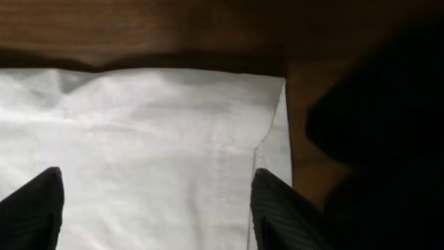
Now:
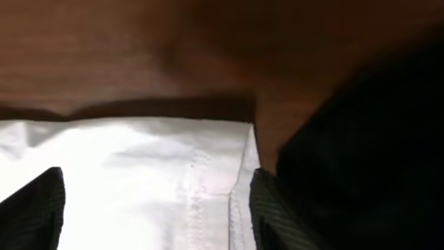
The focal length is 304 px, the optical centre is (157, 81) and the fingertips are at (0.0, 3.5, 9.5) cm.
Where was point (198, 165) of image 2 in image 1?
[230, 117]
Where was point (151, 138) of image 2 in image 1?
[184, 90]
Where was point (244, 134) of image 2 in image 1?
[277, 89]
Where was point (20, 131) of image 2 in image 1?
[53, 79]
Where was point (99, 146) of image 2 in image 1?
[131, 96]
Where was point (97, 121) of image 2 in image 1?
[131, 71]
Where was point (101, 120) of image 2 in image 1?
[134, 70]
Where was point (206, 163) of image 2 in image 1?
[235, 117]
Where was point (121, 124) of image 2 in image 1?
[154, 75]
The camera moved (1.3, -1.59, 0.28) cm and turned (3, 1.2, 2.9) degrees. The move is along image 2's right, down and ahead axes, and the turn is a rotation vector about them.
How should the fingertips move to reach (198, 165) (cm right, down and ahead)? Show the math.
Match in image 1: (230, 117)
Lens distortion: small
Without the rotation = (230, 117) rotated by (-3, -1.2, -2.9) degrees = (226, 129)
Shift in y = 129 - 165 = -36 px
Pixels from centre = 129 - 81 = 48 px
Depth = (focal length * move down - pixels from centre * move ahead) / shift = (304 * (-1.59) - 48 * 0.28) / (-36) = (-483.36 - 13.44) / (-36) = -496.8 / (-36) = 13.8 cm
Right of the camera = (x - centre x) * depth / focal length = (198 - 157) * 13.8 / 304 = 1.9 cm
Down from the camera = (y - centre y) * depth / focal length = (165 - 81) * 13.8 / 304 = 3.8 cm
From the fingertips = (right, down, depth) - fingertips = (1.9, 3.8, 13.8) - (0.0, 3.5, 9.5) = (1.9, 0.3, 4.3) cm
Between the fingers? no
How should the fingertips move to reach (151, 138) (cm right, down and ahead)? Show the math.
Match in image 1: (184, 90)
Lens distortion: small
Without the rotation = (184, 90) rotated by (-3, -1.2, -2.9) degrees = (178, 105)
Shift in y = 105 - 138 = -33 px
Pixels from centre = 105 - 81 = 24 px
Depth = (focal length * move down - pixels from centre * move ahead) / shift = (304 * (-1.59) - 24 * 0.28) / (-33) = (-483.36 - 6.72) / (-33) = -490.08 / (-33) = 14.9 cm
Right of the camera = (x - centre x) * depth / focal length = (151 - 157) * 14.9 / 304 = -0.3 cm
Down from the camera = (y - centre y) * depth / focal length = (138 - 81) * 14.9 / 304 = 2.8 cm
From the fingertips = (right, down, depth) - fingertips = (-0.3, 2.8, 14.9) - (0.0, 3.5, 9.5) = (-0.3, -0.7, 5.4) cm
Between the fingers? no
